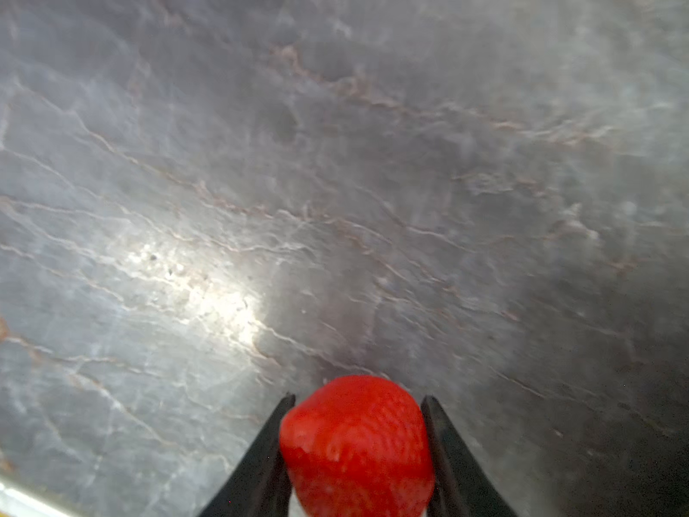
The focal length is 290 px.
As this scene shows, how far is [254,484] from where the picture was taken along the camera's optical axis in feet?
0.21

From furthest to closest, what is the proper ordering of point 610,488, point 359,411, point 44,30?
point 610,488, point 44,30, point 359,411

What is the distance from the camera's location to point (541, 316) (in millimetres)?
118

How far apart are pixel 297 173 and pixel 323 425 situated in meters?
0.08

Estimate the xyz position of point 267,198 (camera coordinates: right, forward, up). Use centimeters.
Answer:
(-2.8, 10.7, 2.1)

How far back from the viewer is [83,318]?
0.11 metres

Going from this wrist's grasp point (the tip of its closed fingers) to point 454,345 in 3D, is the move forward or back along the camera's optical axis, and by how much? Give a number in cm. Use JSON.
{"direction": "forward", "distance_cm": 2.1}

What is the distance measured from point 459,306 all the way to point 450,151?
2.27 inches

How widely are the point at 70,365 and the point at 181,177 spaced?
0.07 meters

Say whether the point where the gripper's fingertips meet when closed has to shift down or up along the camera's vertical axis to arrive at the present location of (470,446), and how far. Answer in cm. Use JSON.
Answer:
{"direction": "down", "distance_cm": 2.7}

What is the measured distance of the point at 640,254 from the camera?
119 millimetres

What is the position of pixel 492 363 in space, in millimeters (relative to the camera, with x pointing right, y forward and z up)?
(62, 119, -41)

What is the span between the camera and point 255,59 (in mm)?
102

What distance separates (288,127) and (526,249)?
10.4 cm

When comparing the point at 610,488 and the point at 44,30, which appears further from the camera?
the point at 610,488

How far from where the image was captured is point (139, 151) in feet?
0.34

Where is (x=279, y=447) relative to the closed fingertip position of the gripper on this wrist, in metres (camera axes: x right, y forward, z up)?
(-0.019, -0.020, 0.003)

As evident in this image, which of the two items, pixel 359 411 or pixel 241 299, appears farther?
pixel 241 299

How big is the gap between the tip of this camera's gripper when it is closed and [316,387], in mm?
23

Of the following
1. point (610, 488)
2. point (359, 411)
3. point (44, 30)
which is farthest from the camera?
point (610, 488)

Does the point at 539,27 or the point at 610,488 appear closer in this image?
the point at 539,27

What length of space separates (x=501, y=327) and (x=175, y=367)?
128 mm

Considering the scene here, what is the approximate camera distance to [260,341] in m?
0.11

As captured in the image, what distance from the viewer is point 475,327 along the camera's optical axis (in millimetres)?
117

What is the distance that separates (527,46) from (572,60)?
2.0 cm

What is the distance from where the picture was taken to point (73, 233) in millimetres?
104

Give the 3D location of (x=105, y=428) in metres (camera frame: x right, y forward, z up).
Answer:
(-0.088, 0.112, -0.058)
